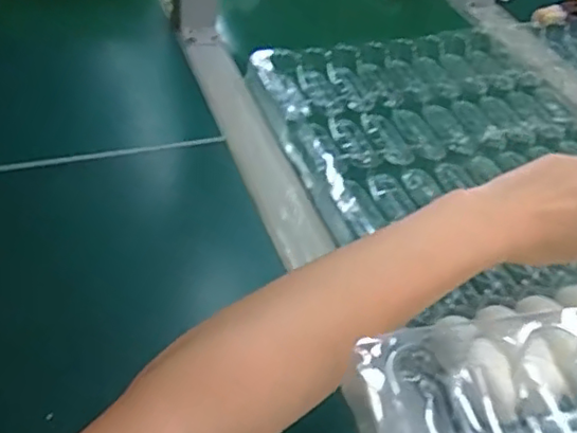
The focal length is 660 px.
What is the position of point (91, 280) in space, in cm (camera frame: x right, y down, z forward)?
(-15.9, 5.1, 52.4)

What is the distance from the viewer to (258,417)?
10.56 inches

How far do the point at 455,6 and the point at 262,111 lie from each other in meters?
0.359

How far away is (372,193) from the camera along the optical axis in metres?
0.519

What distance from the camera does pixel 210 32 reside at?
0.665 m

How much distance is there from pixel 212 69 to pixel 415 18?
1.019ft

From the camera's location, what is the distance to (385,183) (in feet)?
1.738

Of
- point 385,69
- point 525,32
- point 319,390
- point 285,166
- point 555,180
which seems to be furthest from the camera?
point 525,32

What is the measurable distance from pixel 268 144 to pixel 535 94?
0.281m

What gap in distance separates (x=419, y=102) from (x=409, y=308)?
0.331m

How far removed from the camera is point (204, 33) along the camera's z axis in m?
0.663

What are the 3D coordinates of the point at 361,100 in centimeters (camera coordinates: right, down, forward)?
(6.6, -10.8, 60.4)

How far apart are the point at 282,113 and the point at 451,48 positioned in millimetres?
213

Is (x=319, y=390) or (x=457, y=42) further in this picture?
(x=457, y=42)

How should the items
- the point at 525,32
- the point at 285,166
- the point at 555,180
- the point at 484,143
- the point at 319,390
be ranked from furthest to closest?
1. the point at 525,32
2. the point at 484,143
3. the point at 285,166
4. the point at 555,180
5. the point at 319,390

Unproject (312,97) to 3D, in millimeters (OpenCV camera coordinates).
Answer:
(21, -108, 595)

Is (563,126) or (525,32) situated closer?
(563,126)

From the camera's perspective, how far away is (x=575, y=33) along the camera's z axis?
2.392ft

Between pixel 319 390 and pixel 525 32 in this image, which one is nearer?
pixel 319 390

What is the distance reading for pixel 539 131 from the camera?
0.594 m

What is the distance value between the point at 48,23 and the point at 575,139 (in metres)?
0.624

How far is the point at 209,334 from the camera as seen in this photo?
0.279 metres

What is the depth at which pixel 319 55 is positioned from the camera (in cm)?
62.1
